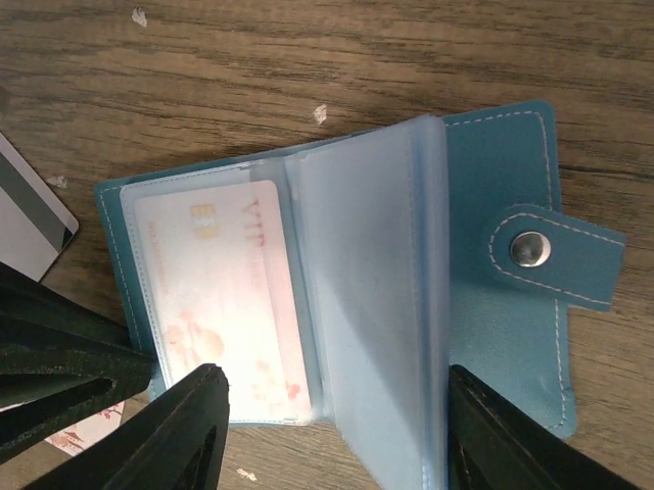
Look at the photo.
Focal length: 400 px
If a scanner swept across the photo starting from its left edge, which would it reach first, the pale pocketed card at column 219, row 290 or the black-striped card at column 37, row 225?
The black-striped card
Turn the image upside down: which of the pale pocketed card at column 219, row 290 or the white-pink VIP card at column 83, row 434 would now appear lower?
The pale pocketed card
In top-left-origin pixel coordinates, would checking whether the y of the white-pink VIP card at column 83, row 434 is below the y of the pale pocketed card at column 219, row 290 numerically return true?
No
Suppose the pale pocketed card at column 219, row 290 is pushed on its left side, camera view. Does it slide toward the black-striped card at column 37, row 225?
No
